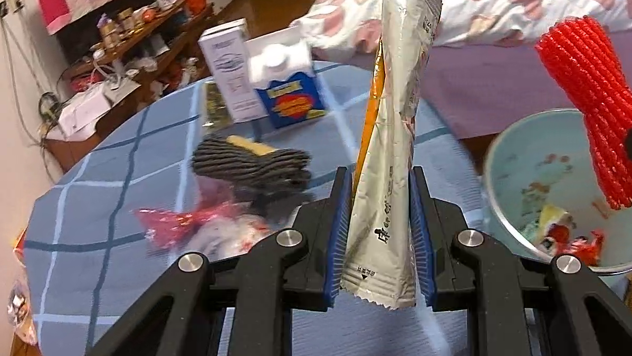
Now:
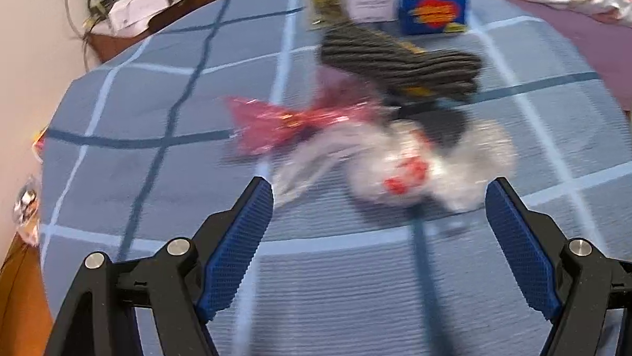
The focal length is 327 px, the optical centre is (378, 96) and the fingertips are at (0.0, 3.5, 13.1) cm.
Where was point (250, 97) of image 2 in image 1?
[155, 206]
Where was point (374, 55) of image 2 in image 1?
[227, 165]
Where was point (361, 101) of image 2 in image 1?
[227, 200]
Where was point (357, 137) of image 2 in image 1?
[219, 231]
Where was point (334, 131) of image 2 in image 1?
[208, 226]
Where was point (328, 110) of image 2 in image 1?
[207, 209]
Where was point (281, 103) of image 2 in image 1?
[181, 206]
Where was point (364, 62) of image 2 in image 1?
[221, 171]
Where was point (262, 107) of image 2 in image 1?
[160, 214]
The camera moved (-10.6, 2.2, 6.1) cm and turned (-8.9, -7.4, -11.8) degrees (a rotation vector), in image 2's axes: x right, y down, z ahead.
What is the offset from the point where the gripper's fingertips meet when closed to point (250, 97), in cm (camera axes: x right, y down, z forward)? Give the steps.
In image 1: (155, 206)
Lens distortion: too large to triangulate
Depth by eye: about 28.5 cm
Right of the camera: about -11.8 cm
Down from the camera: about 0.1 cm
From the fingertips = (right, down, depth) - fingertips = (-11.8, 0.1, 28.5) - (0.0, 3.5, 13.1) = (-11.8, -3.4, 15.4) cm
Would the fingertips close on that exact spot? no
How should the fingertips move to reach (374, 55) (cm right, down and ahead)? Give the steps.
In image 1: (227, 165)
Lens distortion: too large to triangulate
Depth by eye: about 23.2 cm
Right of the camera = (x - centre x) * depth / focal length = (374 - 378) * 23.2 / 327 = -0.3 cm
Down from the camera = (y - centre y) * depth / focal length = (55 - 96) * 23.2 / 327 = -2.9 cm
From the fingertips = (right, down, depth) - fingertips = (-0.3, -2.9, 23.2) - (0.0, 3.5, 13.1) = (-0.3, -6.4, 10.1) cm
Would the fingertips close on that exact spot? no
